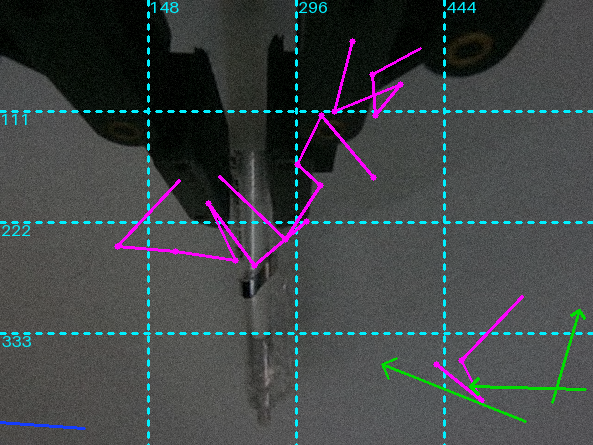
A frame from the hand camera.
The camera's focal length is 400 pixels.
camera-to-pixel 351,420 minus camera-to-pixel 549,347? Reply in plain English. Pixel 351,420 is farther by 0.025 metres.
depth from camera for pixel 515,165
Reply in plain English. 0.118 metres, roughly.
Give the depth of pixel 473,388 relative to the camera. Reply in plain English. Depth: 0.153 metres.
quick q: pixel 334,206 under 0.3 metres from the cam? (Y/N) Y
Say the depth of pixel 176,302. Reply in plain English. Around 0.154 metres.
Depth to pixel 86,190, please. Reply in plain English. 0.139 metres or so.
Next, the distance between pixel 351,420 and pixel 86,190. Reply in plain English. Around 0.137 metres, point to point.
